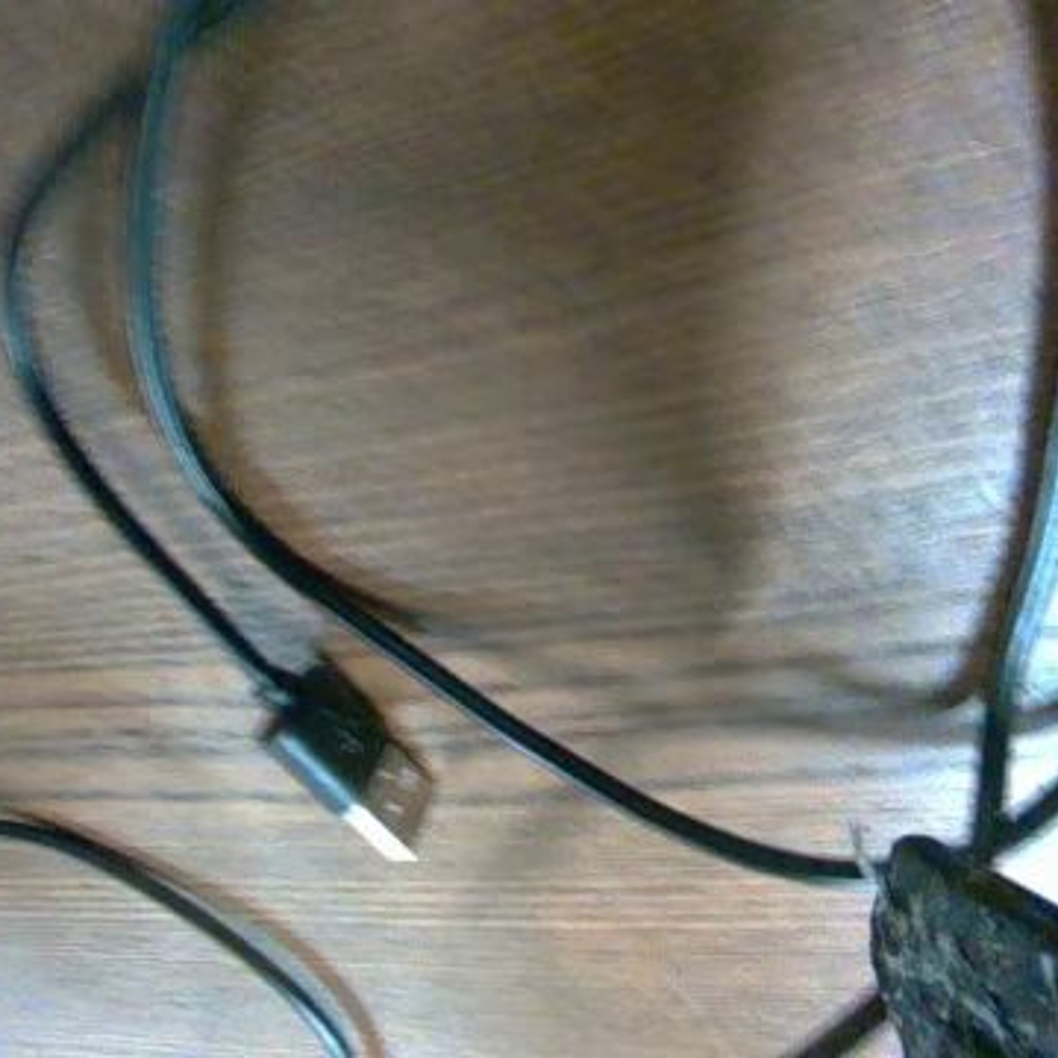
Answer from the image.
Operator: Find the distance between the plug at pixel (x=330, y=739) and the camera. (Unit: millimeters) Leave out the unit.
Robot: 134
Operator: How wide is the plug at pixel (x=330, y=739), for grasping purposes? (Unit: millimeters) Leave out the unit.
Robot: 14
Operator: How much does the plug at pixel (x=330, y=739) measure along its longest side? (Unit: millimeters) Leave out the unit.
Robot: 29
